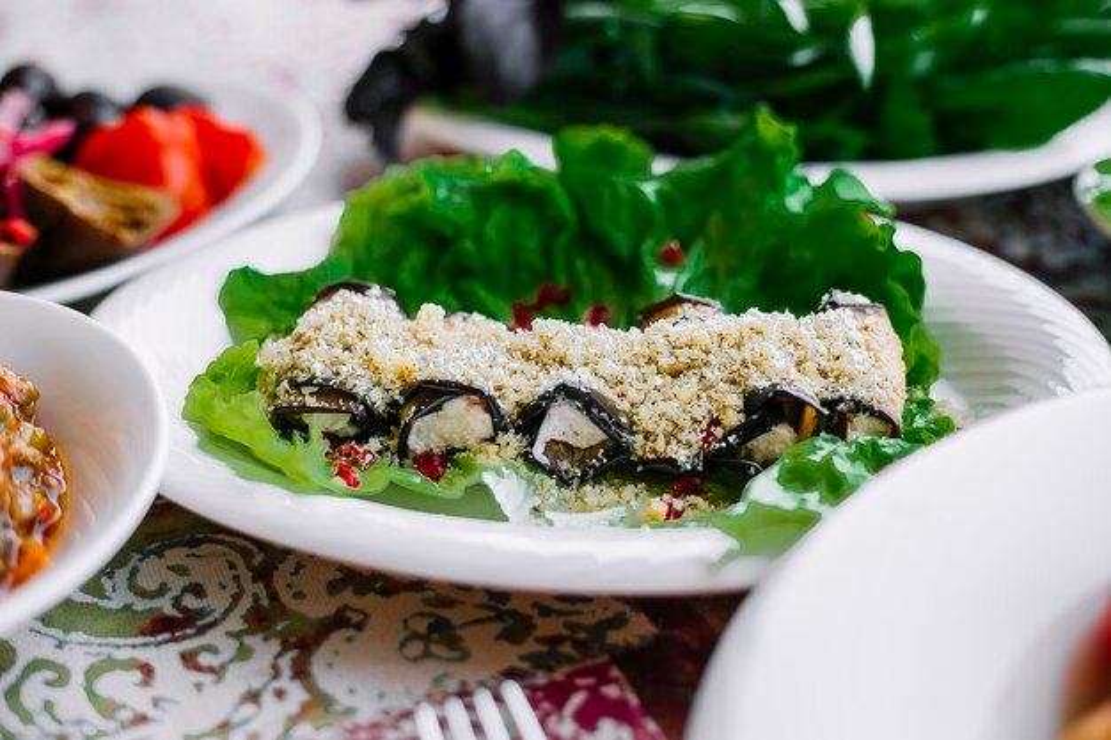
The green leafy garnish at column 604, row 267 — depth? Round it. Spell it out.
Twenty-one inches
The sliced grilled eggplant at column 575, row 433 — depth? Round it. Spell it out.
Seventeen inches
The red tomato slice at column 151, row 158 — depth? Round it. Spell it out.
Twenty-three inches
